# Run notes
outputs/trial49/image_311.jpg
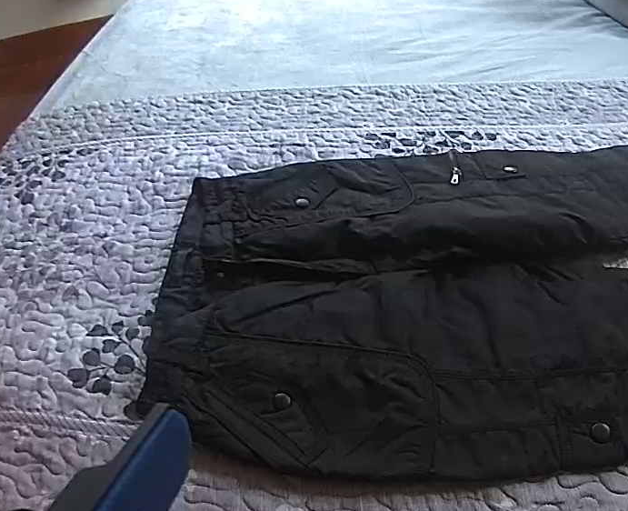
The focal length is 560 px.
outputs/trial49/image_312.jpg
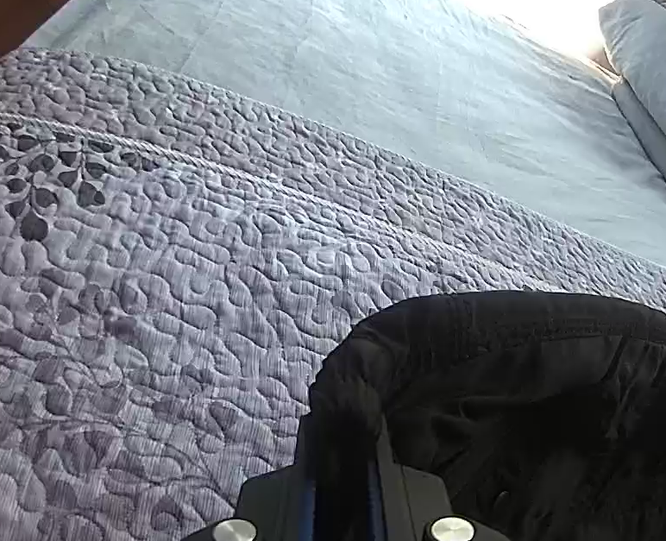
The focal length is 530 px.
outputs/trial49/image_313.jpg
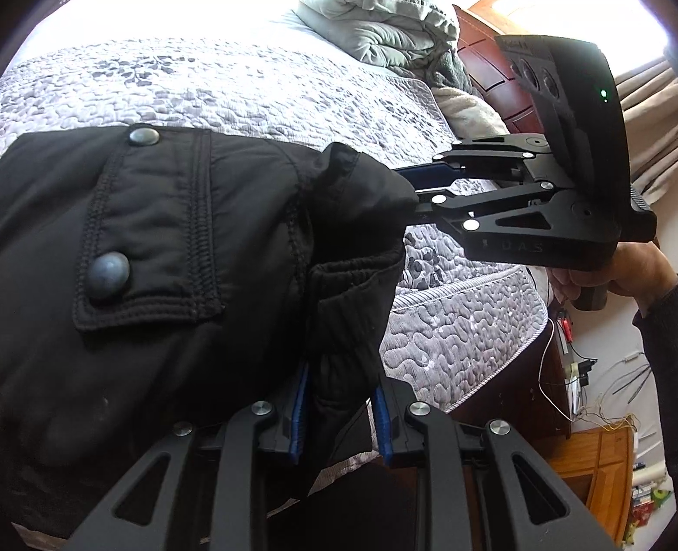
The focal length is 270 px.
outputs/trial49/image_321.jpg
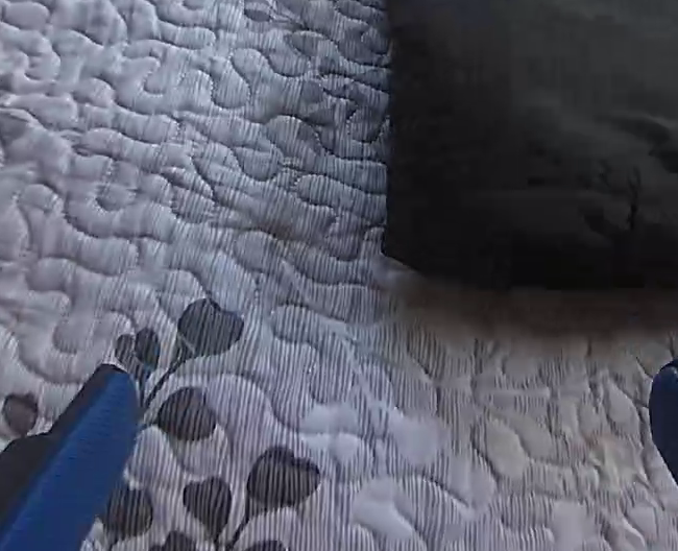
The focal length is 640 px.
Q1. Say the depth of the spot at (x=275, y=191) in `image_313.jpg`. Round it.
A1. 4 inches.

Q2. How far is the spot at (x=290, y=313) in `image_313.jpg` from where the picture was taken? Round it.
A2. The spot at (x=290, y=313) in `image_313.jpg` sits about 4 inches away.

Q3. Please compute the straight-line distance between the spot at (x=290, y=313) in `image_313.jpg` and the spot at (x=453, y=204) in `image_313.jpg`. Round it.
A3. That's roughly 3 inches.

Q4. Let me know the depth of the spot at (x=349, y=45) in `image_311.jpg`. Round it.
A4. 42 inches.

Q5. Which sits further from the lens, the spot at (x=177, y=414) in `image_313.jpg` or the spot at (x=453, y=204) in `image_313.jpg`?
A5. The spot at (x=453, y=204) in `image_313.jpg` is the farther one.

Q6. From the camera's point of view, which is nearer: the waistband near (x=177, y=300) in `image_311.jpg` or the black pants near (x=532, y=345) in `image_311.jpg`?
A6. The black pants, it seems.

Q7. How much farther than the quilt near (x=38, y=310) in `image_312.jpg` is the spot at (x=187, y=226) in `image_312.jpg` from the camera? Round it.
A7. 4 inches.

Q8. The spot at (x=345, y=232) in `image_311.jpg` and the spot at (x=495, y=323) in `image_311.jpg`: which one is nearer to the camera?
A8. The spot at (x=495, y=323) in `image_311.jpg` is closest.

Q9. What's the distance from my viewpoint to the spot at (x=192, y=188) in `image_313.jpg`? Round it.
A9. Somewhere near 4 inches.

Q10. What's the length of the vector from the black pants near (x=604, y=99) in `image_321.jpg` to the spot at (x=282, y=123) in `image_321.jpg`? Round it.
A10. They're about 6 inches apart.

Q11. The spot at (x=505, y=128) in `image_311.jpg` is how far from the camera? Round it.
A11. 31 inches from the camera.

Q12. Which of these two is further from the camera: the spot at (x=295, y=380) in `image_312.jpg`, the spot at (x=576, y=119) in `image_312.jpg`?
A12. The spot at (x=576, y=119) in `image_312.jpg`, by depth.

